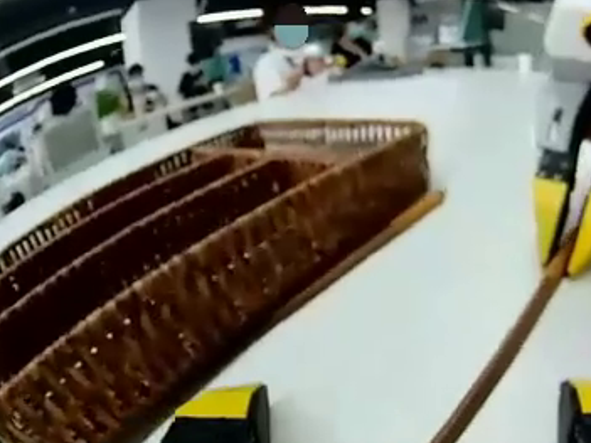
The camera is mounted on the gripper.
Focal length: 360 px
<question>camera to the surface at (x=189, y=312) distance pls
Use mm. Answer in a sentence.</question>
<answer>Along the camera's viewing axis, the surface at (x=189, y=312) is 149mm out.</answer>
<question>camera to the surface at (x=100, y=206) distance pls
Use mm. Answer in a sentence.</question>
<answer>Along the camera's viewing axis, the surface at (x=100, y=206) is 328mm out.</answer>
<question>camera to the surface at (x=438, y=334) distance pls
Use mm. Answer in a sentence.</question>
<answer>Along the camera's viewing axis, the surface at (x=438, y=334) is 139mm out.</answer>
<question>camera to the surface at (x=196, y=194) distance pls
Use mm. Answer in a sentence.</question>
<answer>Along the camera's viewing axis, the surface at (x=196, y=194) is 234mm out.</answer>
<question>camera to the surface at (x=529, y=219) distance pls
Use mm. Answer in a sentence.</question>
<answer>Along the camera's viewing axis, the surface at (x=529, y=219) is 200mm out.</answer>
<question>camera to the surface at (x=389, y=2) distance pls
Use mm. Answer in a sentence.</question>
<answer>Along the camera's viewing axis, the surface at (x=389, y=2) is 4261mm out.</answer>
